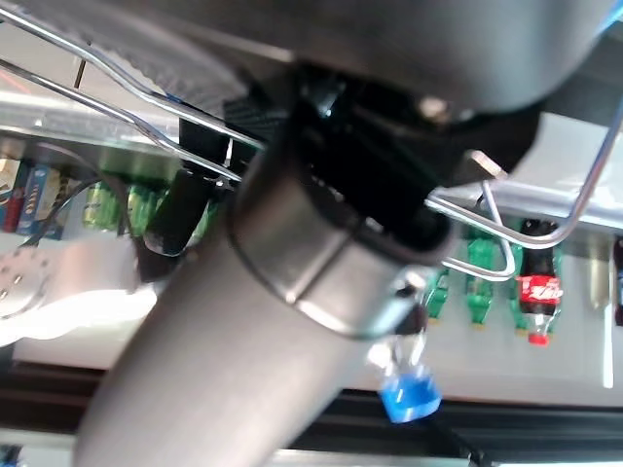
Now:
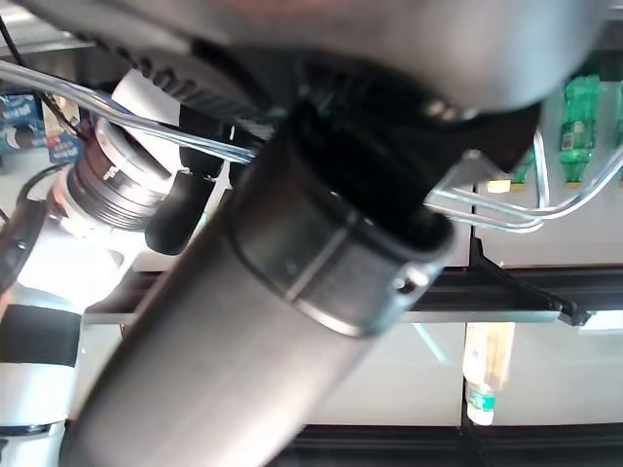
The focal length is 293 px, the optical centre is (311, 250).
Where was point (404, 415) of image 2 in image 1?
out of view
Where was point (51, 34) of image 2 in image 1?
[11, 116]
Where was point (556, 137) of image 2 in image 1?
[463, 282]
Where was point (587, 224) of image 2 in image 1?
[491, 361]
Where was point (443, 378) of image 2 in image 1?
out of view
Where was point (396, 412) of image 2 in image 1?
out of view
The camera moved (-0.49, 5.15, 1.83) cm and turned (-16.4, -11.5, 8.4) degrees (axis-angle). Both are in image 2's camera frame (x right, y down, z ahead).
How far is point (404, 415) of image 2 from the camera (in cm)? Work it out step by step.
Match in image 1: out of view, so can't triangulate
Estimated depth ≈ 75.6 cm
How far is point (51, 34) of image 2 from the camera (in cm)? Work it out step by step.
Match in image 1: (11, 116)
Lens distortion: too large to triangulate
Estimated depth ≈ 37.9 cm
